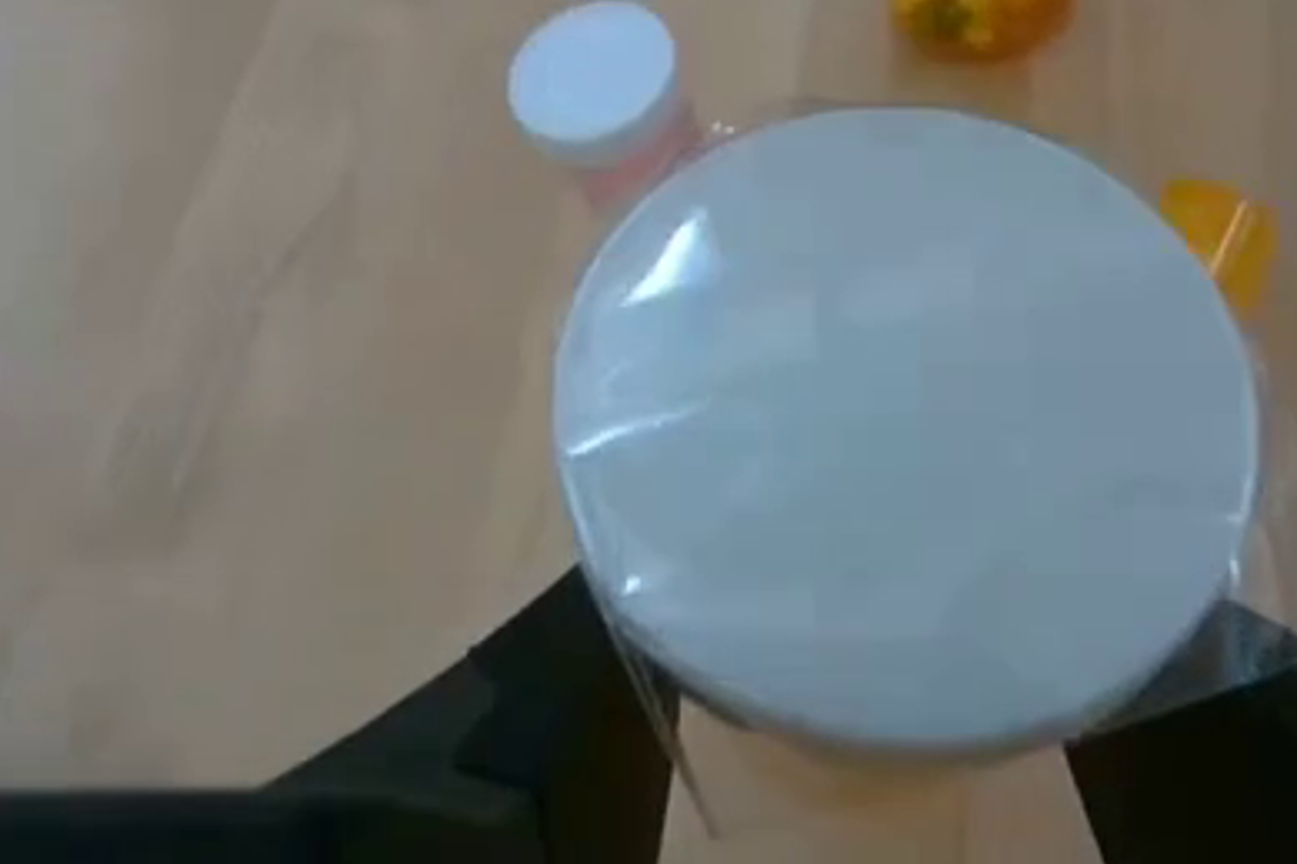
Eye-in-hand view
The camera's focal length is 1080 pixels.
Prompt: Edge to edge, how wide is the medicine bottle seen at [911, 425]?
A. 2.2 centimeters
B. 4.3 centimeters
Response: B

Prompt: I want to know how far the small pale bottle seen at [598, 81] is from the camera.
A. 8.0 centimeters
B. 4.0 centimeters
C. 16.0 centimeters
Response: C

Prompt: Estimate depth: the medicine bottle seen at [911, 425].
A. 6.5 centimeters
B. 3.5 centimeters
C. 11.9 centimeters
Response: A

